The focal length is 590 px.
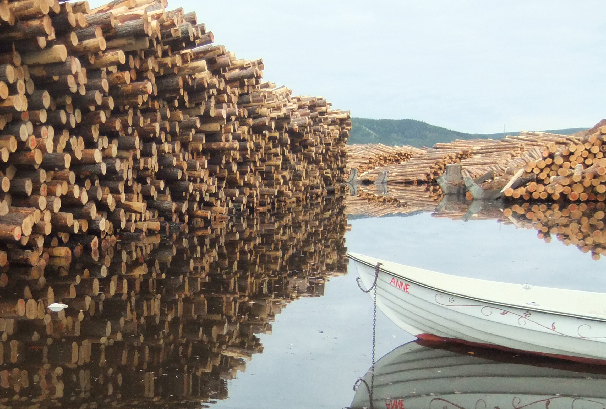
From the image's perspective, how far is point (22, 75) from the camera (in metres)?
7.23

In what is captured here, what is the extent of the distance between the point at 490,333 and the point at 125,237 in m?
7.09

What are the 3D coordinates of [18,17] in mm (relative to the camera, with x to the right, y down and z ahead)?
(-3271, -2153, 6811)

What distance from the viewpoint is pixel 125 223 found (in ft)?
32.4

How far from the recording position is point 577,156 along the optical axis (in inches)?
785

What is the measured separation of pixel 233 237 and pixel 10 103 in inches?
204

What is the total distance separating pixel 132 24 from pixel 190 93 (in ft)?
10.5

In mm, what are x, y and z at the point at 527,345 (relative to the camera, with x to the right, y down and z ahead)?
(1819, 1147, 4781)

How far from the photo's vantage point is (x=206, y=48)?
38.8 feet

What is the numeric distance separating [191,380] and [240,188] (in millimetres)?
11761

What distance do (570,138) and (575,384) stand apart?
19.3 meters

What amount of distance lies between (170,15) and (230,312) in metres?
6.01

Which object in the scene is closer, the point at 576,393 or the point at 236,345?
the point at 576,393

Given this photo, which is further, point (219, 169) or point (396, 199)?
point (396, 199)

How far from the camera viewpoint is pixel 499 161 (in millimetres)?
30316

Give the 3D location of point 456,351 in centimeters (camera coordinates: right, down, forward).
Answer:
(132, 127, 507)

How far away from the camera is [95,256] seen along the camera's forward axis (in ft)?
27.5

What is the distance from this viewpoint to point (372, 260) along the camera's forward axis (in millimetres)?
5595

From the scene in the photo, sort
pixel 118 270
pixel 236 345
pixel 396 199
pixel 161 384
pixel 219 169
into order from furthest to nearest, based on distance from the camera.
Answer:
pixel 396 199 > pixel 219 169 > pixel 118 270 > pixel 236 345 > pixel 161 384

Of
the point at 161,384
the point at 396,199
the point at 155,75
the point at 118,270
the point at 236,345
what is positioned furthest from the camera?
the point at 396,199

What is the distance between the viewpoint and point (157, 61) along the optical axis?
9967 mm

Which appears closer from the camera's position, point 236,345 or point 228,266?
point 236,345

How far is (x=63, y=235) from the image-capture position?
8419mm
